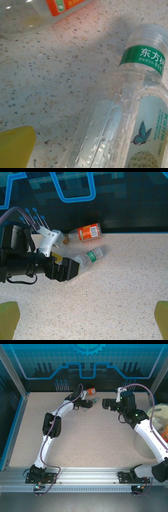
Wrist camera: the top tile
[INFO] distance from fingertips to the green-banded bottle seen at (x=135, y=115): 26 millimetres
